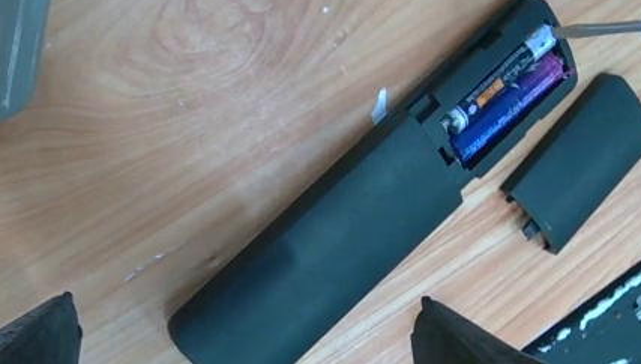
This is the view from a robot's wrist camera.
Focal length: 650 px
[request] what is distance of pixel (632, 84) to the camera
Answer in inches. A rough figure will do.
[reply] 10 in, roughly.
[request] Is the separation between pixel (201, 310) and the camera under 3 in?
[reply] No.
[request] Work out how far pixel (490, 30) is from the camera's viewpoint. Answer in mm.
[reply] The camera is 204 mm from pixel (490, 30).
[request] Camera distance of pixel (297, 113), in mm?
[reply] It's roughly 188 mm from the lens.
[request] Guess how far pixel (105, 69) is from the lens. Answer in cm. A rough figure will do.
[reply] Somewhere near 16 cm.
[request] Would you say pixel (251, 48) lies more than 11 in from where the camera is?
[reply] No.
